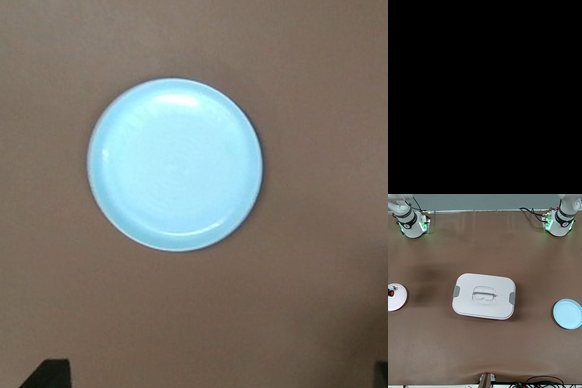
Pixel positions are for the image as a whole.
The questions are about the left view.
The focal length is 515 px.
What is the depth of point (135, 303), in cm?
59.0
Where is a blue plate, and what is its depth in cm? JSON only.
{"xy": [175, 166], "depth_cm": 56.4}
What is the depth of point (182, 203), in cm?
57.0
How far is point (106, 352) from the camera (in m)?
0.597
